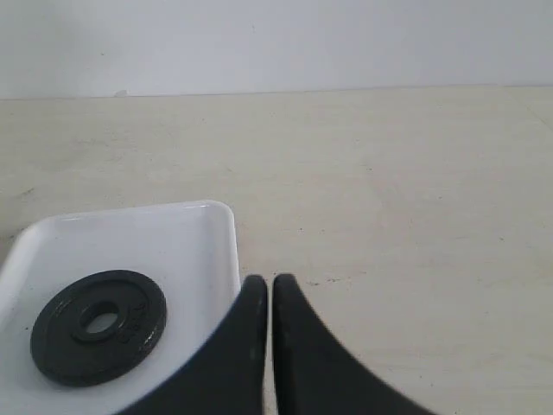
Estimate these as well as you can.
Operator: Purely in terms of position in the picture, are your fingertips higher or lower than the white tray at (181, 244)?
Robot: Lower.
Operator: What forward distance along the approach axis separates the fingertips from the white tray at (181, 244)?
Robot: Roughly 24 cm.
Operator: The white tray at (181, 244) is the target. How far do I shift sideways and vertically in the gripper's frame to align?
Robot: Left 8 cm; down 11 cm.
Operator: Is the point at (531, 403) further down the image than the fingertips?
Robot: Yes.
